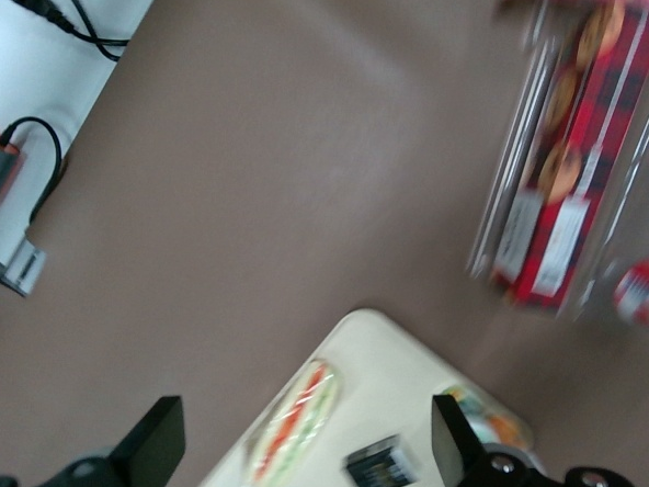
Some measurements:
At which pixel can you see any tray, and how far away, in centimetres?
(366, 347), 49.6 cm
